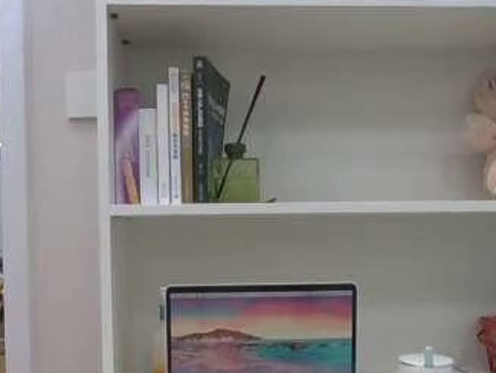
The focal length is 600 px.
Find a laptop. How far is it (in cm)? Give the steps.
Position in the image: (258, 355)
Endpoints: (168, 368), (354, 365)
Span in the image = √((354 − 168)² + (368 − 365)²) = 186 px
Real span ≈ 29.5 cm
Distance = focal length × real span ÷ span in the image = 600 × 29.5 ÷ 186 = 95.2 cm
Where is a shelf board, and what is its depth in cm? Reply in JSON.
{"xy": [150, 20], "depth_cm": 106.6}
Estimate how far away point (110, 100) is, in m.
1.01
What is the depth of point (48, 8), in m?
1.23
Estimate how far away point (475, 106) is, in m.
1.26
